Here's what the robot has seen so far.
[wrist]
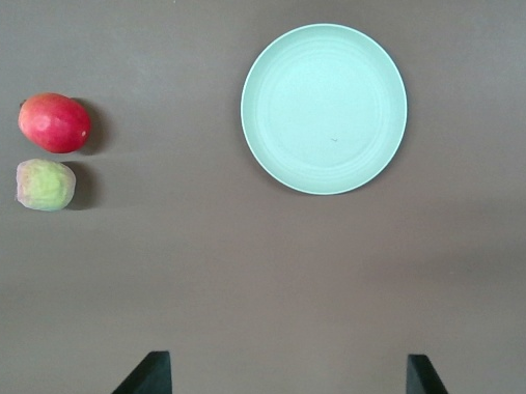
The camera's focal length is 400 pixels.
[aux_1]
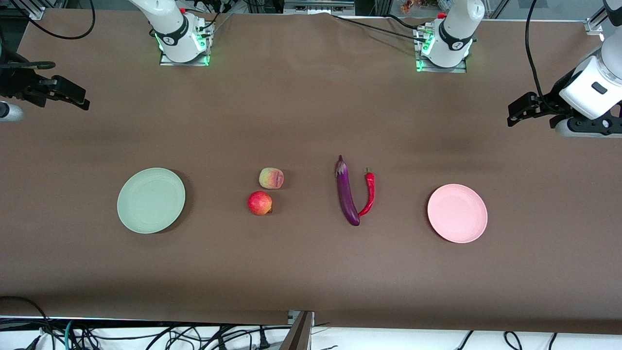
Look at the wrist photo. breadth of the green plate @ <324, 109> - 228 millimetres
